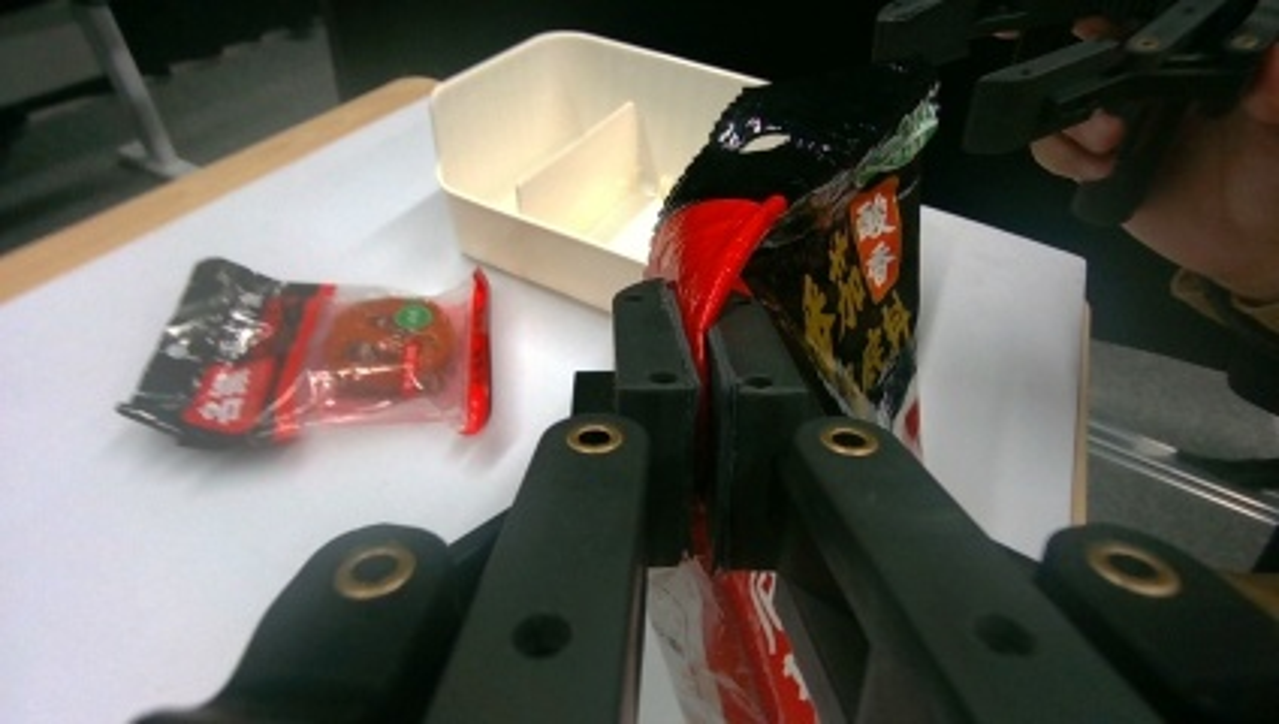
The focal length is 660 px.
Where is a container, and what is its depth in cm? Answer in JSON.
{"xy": [562, 197], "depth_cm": 37.3}
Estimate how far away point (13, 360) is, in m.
0.308
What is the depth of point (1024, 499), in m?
0.298
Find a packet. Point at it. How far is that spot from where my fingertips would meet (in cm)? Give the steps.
Where the fingertips would meet: pixel (668, 334), depth ≈ 10.8 cm
Packet: pixel (285, 354), depth ≈ 30.5 cm
Forward = object depth - fingertip depth = 30.5 - 10.8 = 19.7 cm
Right of the fingertips ≈ -17.0 cm
Down from the fingertips ≈ 0.1 cm
Straight-line distance = sqrt(forward^2 + right^2 + down^2) = sqrt(19.7^2 + (-17.0)^2 + 0.1^2) = 26.0 cm
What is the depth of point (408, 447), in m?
0.291
